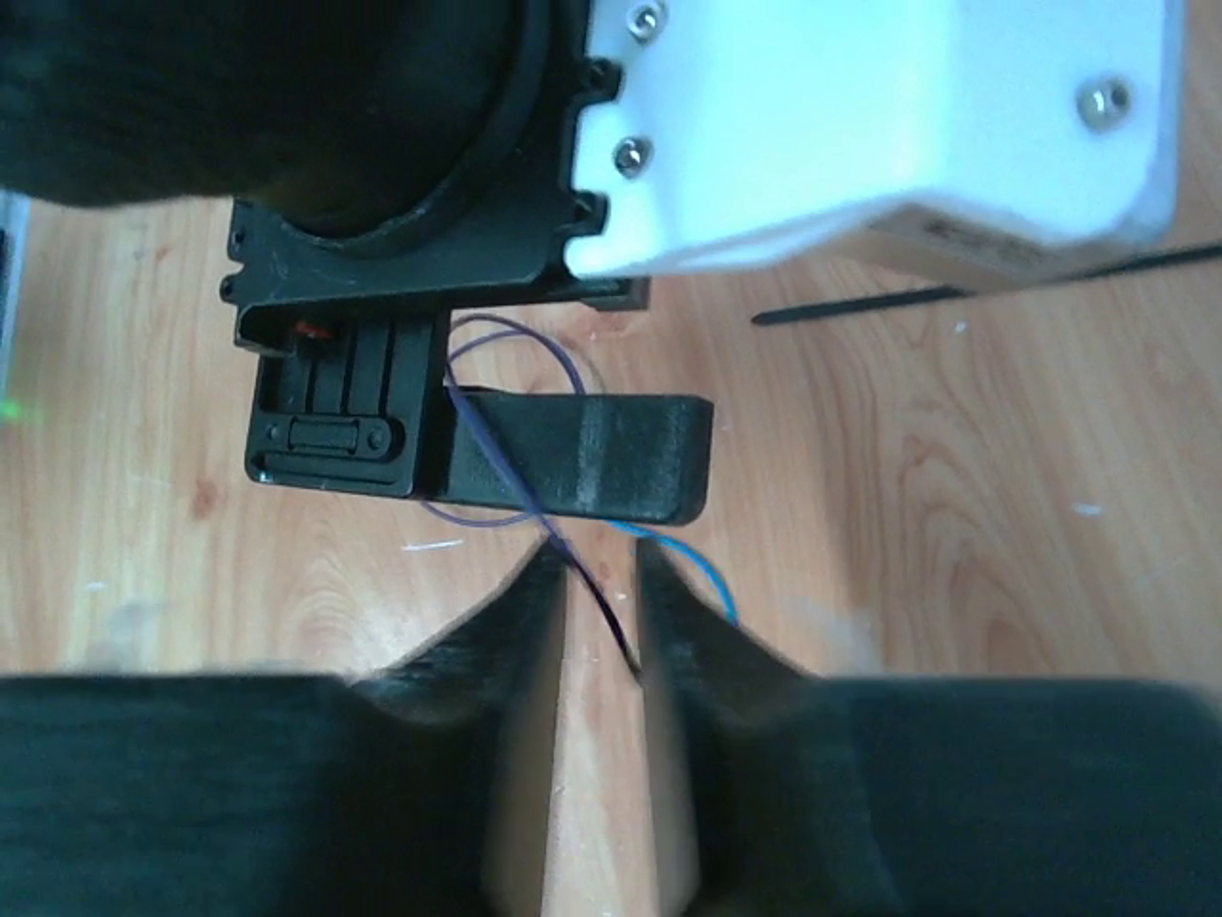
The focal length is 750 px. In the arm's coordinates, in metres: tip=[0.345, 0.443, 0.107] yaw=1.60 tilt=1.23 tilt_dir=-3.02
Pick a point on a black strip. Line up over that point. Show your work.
Black strip: pixel (1203, 253)
Going straight down, the gripper lands at: (573, 551)
Offset right in the image ~ 0.167 m
Offset up in the image ~ 0.098 m
Image right, in the arm's axes = (cos(yaw), sin(yaw)) = (cos(1.60), sin(1.60)) = (-0.029, 1.000)
Image up, in the arm's axes = (-sin(yaw), cos(yaw)) = (-1.000, -0.029)
Move = offset right * image right + offset up * image up = 0.167 * (-0.029, 1.000) + 0.098 * (-1.000, -0.029) = (-0.103, 0.164) m
Target = tip + move = (0.345, 0.443) + (-0.103, 0.164) = (0.242, 0.607) m
Distance to move = sqrt((-0.103)**2 + 0.164**2) = 0.194 m
Lined up before the move (within 0.02 m)? 0.194 >= 0.02, so no
